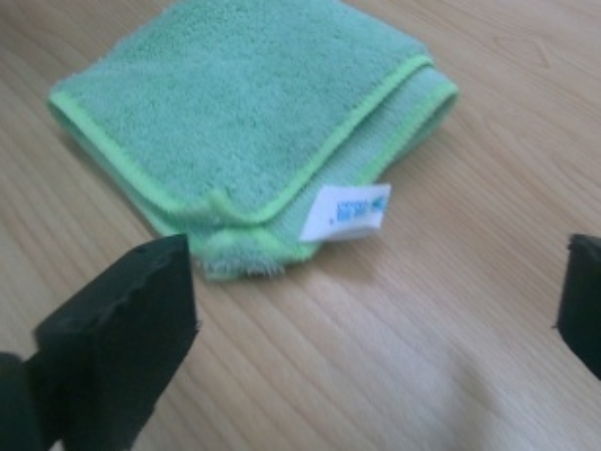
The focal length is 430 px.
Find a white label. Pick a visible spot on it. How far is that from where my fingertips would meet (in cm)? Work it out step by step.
Where the fingertips would meet: at (372, 252), depth ≈ 11.2 cm
White label: at (350, 207), depth ≈ 14.7 cm
Forward = object depth − fingertip depth = 14.7 − 11.2 = 3.5 cm
Right of the fingertips ≈ -0.5 cm
Down from the fingertips ≈ -1.3 cm
Total distance = √(forward² + right² + down²) = √(3.5² + (-0.5)² + (-1.3)²) = 3.8 cm
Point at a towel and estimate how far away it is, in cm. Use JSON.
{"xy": [266, 96], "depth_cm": 17.2}
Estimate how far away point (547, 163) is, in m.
0.177
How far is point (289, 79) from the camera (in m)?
0.173
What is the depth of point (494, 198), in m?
0.169
